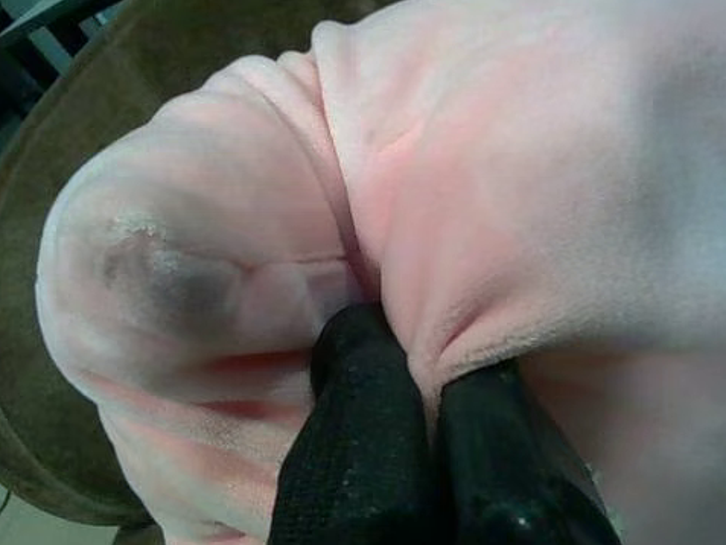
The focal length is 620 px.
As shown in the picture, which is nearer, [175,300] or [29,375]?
[175,300]

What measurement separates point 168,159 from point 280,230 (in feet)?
0.065

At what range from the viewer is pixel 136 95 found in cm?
53.6

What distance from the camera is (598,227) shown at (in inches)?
2.90

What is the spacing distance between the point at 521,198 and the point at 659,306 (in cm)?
2.3

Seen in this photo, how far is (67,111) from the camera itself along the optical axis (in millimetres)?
536

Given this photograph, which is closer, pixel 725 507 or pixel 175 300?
pixel 175 300

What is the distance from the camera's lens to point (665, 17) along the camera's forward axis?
0.089 m

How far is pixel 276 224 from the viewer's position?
98mm

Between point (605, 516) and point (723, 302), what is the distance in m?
0.038

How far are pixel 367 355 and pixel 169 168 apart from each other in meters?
0.041

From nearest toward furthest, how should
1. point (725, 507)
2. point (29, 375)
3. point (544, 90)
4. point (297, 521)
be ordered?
point (297, 521) → point (544, 90) → point (725, 507) → point (29, 375)

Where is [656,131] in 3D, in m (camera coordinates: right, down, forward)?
(0.038, -0.018, 0.080)

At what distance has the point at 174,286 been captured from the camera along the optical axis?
78mm

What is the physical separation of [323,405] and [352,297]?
0.037 meters

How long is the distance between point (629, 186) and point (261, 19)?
488 mm

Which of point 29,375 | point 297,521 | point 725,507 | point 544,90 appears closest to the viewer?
point 297,521

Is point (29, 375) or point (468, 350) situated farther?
point (29, 375)

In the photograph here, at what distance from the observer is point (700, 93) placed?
86 mm

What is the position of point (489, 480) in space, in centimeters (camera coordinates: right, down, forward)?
(1.2, 2.1, 6.0)

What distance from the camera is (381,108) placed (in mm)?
112

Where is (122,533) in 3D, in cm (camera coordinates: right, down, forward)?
(-23.7, 25.8, 59.4)

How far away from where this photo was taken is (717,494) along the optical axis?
10.6 centimetres
